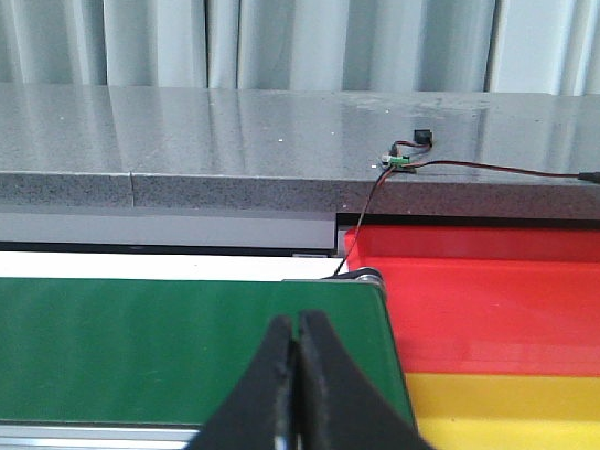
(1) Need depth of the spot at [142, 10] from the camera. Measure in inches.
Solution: around 43.6 in
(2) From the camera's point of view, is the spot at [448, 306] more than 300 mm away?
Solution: yes
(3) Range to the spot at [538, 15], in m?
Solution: around 1.064 m
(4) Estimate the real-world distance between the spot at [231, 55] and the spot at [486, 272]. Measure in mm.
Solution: around 742 mm
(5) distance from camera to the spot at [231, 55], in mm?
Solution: around 1107 mm
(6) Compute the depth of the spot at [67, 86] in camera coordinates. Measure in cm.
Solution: around 111.1 cm
